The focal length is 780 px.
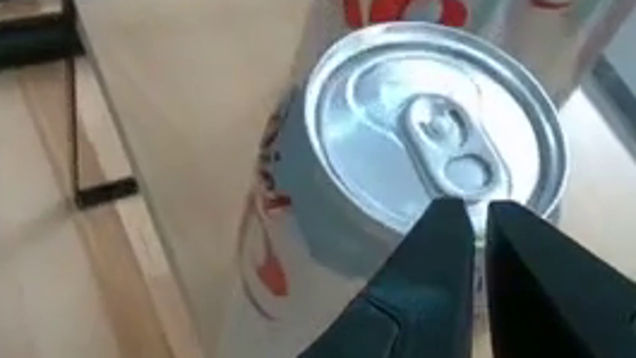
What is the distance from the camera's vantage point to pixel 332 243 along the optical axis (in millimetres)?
148

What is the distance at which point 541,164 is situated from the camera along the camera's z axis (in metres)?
0.151

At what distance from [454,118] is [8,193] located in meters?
0.325

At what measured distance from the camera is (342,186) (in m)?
0.140

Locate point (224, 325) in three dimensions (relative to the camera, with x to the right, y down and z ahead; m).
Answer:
(-0.025, 0.040, 0.227)

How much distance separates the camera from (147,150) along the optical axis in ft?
0.916

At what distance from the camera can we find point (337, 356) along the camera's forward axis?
0.065 m

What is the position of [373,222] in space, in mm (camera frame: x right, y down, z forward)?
(10, 7, 138)

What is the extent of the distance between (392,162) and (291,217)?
0.023 meters

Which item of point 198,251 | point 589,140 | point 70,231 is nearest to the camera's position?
point 198,251

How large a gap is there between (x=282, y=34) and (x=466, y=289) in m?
0.254

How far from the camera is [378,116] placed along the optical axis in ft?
0.493

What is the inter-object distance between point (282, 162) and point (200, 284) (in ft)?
0.378

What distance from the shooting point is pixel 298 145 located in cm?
14.6

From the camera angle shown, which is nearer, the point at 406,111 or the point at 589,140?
the point at 406,111

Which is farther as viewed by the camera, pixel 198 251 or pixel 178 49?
pixel 178 49

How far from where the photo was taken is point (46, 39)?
18.03 inches

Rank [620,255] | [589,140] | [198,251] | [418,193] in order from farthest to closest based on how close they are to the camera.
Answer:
[589,140], [620,255], [198,251], [418,193]

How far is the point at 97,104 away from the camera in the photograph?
0.460 meters

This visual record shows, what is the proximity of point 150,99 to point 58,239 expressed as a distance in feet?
0.496

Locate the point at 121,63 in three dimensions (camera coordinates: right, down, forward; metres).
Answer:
(-0.071, -0.043, 0.296)
